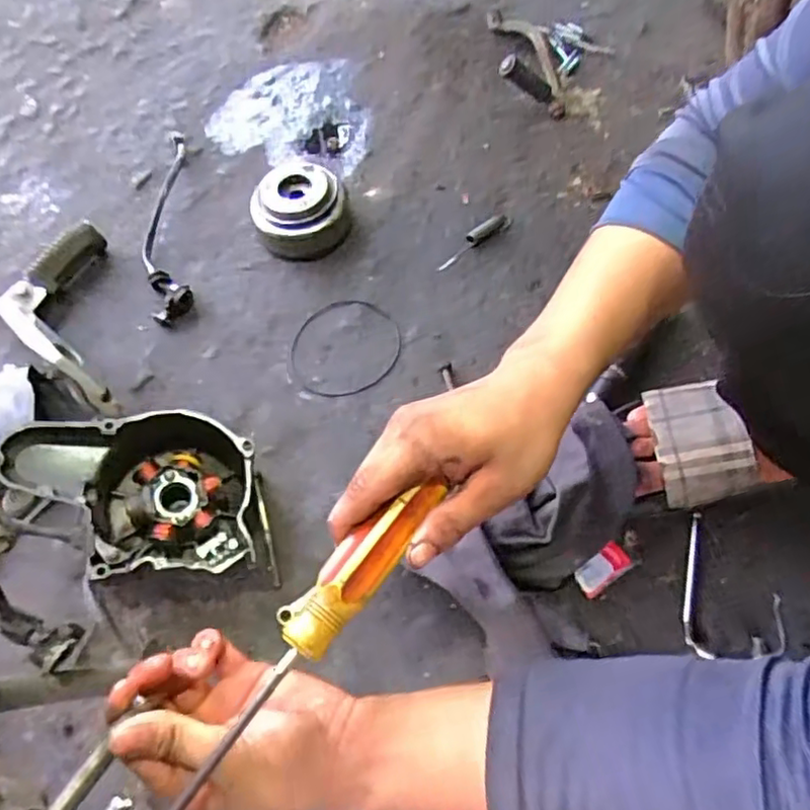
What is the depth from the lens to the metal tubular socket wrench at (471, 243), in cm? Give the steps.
Edges: (436, 270), (508, 220)
True span across the line of sight ≈ 9.7 cm
Span in the image = sqrt((508 - 436)^2 + (270 - 220)^2) = 88 px
Focal length ≈ 650 px
Distance = focal length * true span / span in the image = 650 * 9.7 / 88 = 71.6 cm
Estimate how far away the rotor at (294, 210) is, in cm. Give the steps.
Edges: (249, 211), (351, 211)
True span across the line of sight ≈ 11.2 cm
Span in the image = 351 - 249 = 102 px
Distance = focal length * true span / span in the image = 650 * 11.2 / 102 = 71.4 cm
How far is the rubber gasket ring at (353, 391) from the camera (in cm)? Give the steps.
Edges: (289, 349), (402, 349)
True span across the line of sight ≈ 11.7 cm
Span in the image = 402 - 289 = 113 px
Distance = focal length * true span / span in the image = 650 * 11.7 / 113 = 67.3 cm
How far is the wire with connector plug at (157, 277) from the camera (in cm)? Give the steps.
Edges: (171, 132), (178, 319)
True span across the line of sight ≈ 21.6 cm
Span in the image = sqrt((178 - 171)^2 + (319 - 132)^2) = 187 px
Distance = focal length * true span / span in the image = 650 * 21.6 / 187 = 75.1 cm
